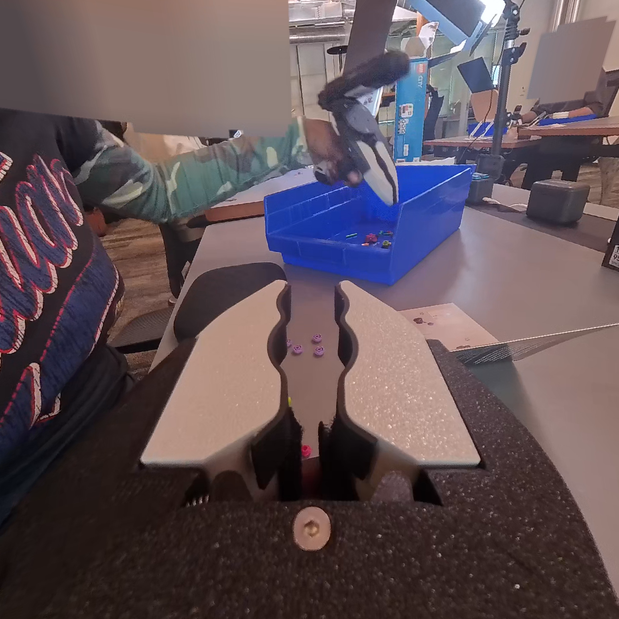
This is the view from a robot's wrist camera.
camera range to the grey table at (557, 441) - 19.7 centimetres.
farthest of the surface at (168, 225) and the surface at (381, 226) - The surface at (168, 225).
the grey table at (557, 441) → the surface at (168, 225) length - 122.7 centimetres.
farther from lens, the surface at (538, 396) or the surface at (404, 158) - The surface at (404, 158).
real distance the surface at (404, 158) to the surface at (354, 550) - 98.7 centimetres.
